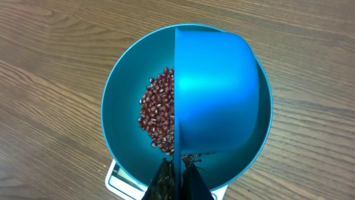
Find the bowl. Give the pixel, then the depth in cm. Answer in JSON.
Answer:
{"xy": [120, 94], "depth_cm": 23.1}

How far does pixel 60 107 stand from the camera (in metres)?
0.337

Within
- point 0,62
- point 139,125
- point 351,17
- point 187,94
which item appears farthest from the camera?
point 0,62

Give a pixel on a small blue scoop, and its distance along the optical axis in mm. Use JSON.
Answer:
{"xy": [215, 94], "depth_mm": 102}

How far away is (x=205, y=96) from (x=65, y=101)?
31.1 cm

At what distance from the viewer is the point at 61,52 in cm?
36.1

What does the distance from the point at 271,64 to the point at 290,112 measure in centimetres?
7.3

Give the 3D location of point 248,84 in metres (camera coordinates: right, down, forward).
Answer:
(0.038, -0.008, 0.105)

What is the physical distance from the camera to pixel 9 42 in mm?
390

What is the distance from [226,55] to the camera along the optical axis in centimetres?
10.8

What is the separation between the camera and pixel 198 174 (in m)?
0.077

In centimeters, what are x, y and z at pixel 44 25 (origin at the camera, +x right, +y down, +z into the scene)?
(-25.5, -14.2, 38.3)

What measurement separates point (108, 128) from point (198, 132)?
12.9cm

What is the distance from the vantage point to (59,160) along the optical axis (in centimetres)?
31.6

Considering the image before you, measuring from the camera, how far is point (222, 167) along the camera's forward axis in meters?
0.207

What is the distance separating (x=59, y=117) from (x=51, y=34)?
162 millimetres

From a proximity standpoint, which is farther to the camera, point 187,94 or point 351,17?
point 351,17

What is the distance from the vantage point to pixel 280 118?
0.266 m

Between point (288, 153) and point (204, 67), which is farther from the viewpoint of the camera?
point (288, 153)
